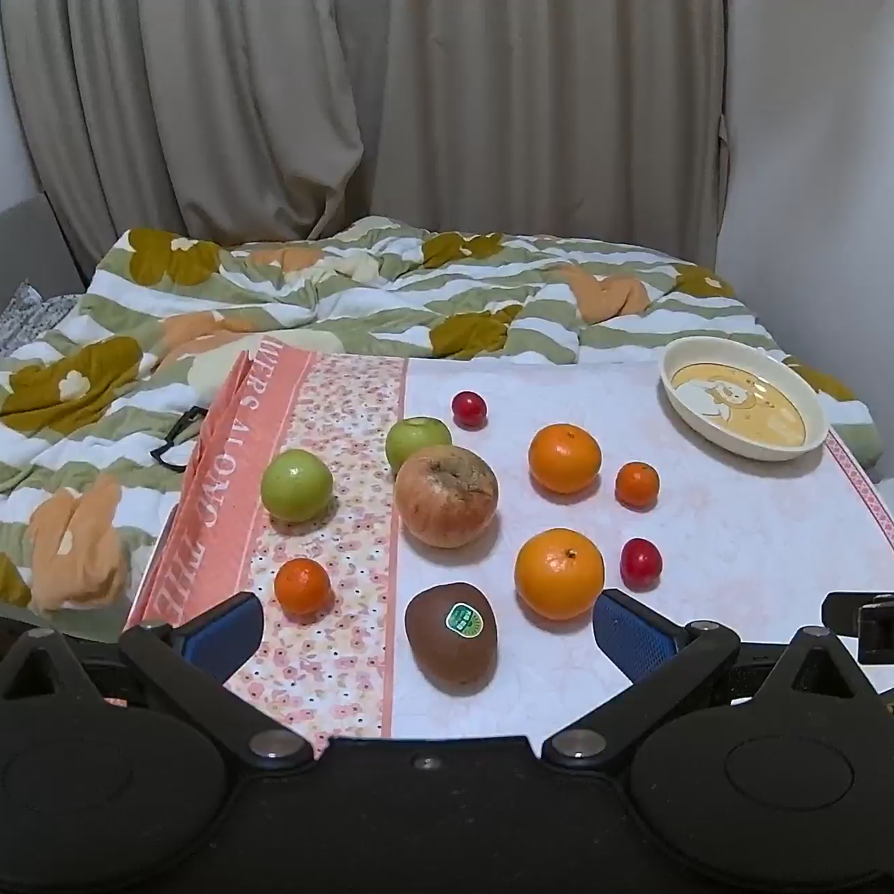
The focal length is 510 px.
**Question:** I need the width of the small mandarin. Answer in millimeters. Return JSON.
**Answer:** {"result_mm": 37}

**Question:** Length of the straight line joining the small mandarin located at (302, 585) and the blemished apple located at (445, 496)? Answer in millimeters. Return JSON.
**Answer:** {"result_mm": 108}

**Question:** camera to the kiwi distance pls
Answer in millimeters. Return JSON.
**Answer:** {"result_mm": 276}

